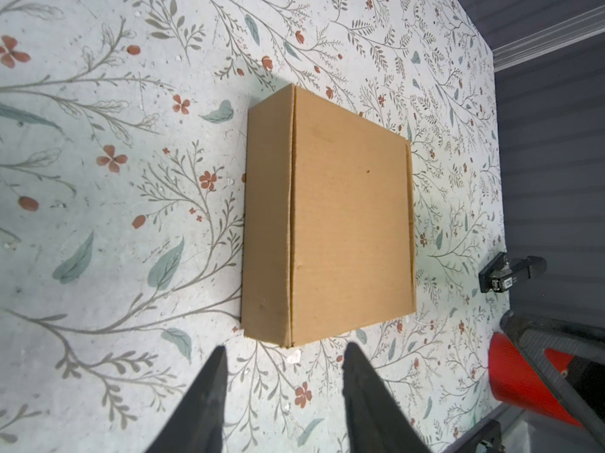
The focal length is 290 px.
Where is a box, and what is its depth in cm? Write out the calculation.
Location: (329, 196)
Endpoints: (327, 337), (335, 105)
Size in pixels = √((335 - 327)² + (337 - 105)²) = 232 px
Actual size ≈ 14.6 cm
Depth = focal length · actual size / size in pixels = 290 · 14.6 / 232 = 18.2 cm
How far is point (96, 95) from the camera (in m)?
0.16
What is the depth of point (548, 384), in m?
0.19
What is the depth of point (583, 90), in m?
0.62
